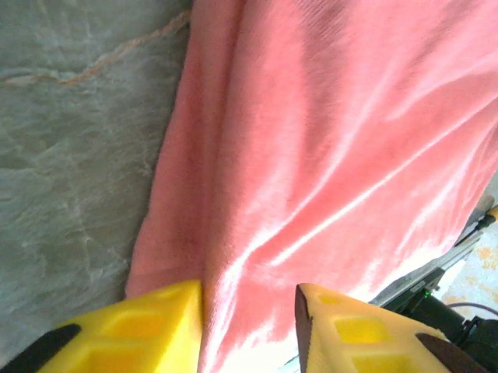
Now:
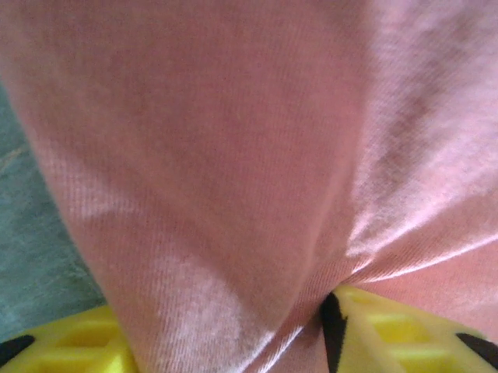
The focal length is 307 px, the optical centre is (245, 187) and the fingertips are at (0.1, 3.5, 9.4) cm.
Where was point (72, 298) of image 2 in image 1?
[134, 195]
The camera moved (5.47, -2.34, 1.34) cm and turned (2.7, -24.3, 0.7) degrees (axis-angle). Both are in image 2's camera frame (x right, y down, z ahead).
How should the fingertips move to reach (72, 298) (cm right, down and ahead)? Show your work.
Match in image 1: (134, 195)
Lens distortion: small
With the camera's turn undone = (134, 195) rotated by (-2.7, 24.3, -0.7) degrees = (269, 209)
Parallax in x = 269 - 72 = 197 px
Pixels from centre = 269 - 245 = 24 px
Depth = (focal length × move right - pixels from centre × move ahead) / parallax = (307 × 5.47 - 24 × 1.34) / 197 = (1679.29 - 32.16) / 197 = 1647.13 / 197 = 8.4 cm
Right of the camera = (x - centre x) × depth / focal length = (72 - 245) × 8.4 / 307 = -4.7 cm
Down from the camera = (y - centre y) × depth / focal length = (298 - 187) × 8.4 / 307 = 3.0 cm
Offset = (right, down, depth) - fingertips = (-4.7, 3.0, 8.4) - (0.1, 3.5, 9.4) = (-4.8, -0.5, -1.0) cm
Would the fingertips close on that exact spot? maybe
